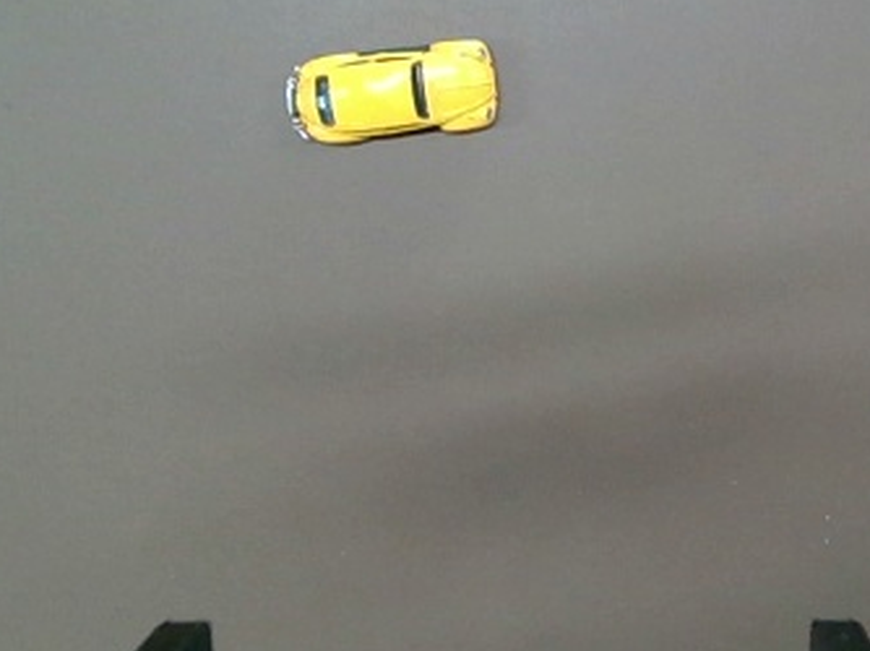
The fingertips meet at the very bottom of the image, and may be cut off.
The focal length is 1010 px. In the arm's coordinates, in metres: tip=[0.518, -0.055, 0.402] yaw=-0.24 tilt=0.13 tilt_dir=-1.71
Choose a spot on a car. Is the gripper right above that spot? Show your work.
Car: pixel (347, 100)
Spot straight below the gripper: (549, 208)
Offset right in the image ≈ -0.103 m
Offset up in the image ≈ 0.064 m
Image right, in the arm's axes = (cos(yaw), sin(yaw)) = (cos(-0.24), sin(-0.24)) = (0.971, -0.238)
Image up, in the arm's axes = (-sin(yaw), cos(yaw)) = (0.238, 0.971)
Move = offset right × image right + offset up × image up = -0.103 × (0.971, -0.238) + 0.064 × (0.238, 0.971) = (-0.085, 0.087) m
Goal = tip + move = (0.518, -0.055) + (-0.085, 0.087) = (0.433, 0.032) m
Length of the move = √((-0.085)² + 0.087²) = 0.122 m
Lined up (within 0.02 m)? 0.122 ≥ 0.02, so no
